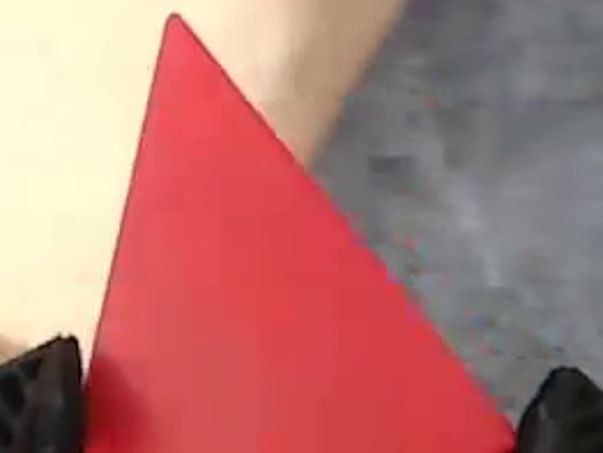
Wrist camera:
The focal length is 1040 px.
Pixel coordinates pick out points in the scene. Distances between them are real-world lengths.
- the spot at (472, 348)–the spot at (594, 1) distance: 7 cm
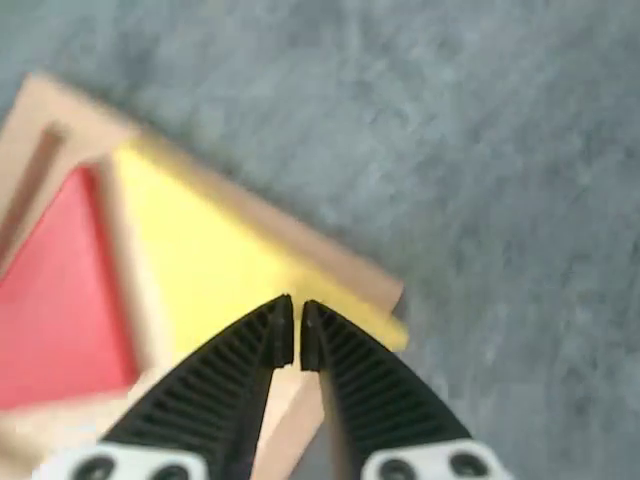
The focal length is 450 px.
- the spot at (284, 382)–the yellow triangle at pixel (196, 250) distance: 5 cm
